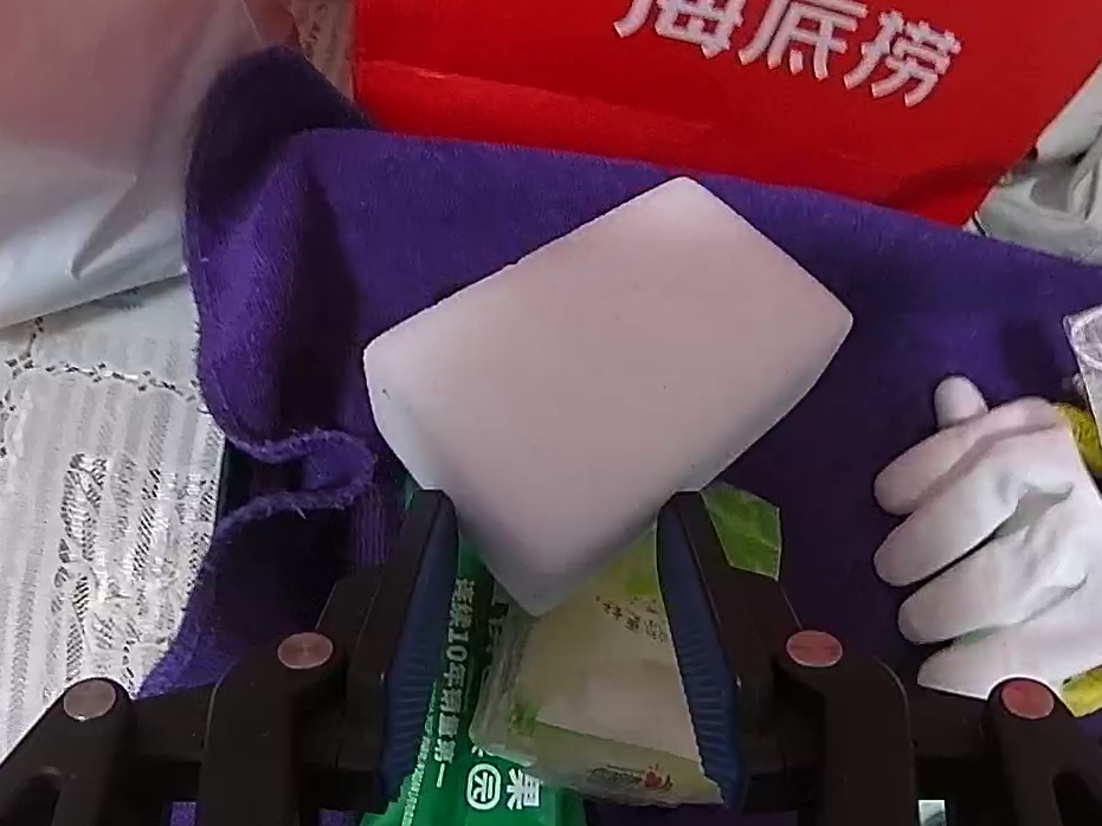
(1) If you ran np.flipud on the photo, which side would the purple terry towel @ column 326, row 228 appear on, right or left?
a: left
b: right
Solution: a: left
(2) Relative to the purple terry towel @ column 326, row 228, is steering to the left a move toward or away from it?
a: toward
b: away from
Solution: a: toward
